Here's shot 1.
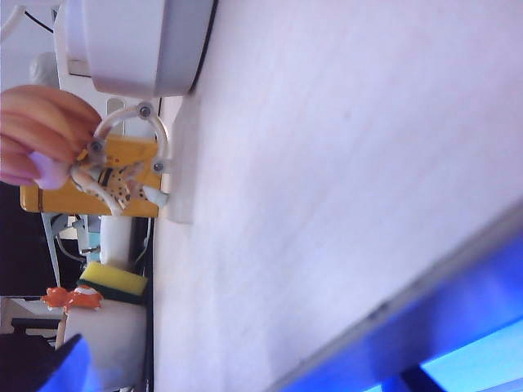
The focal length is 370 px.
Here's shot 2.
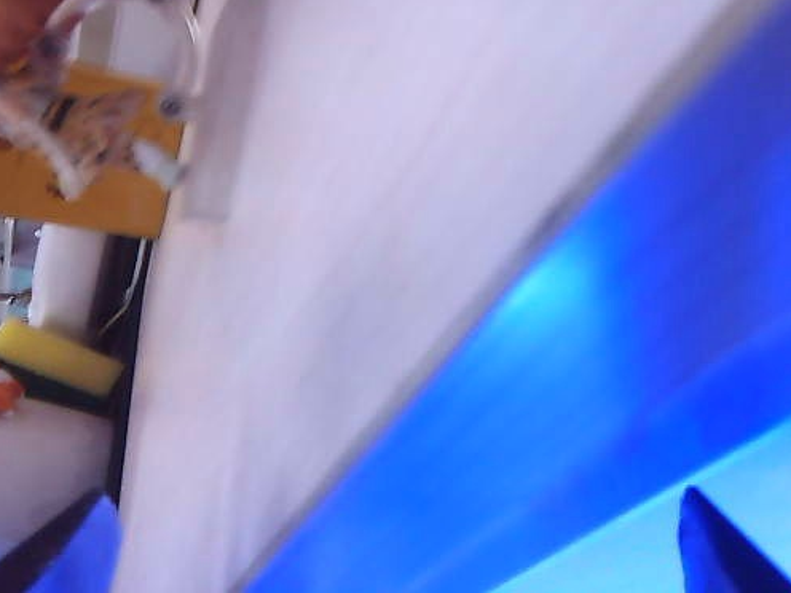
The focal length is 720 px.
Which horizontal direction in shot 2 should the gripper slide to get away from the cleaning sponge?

right

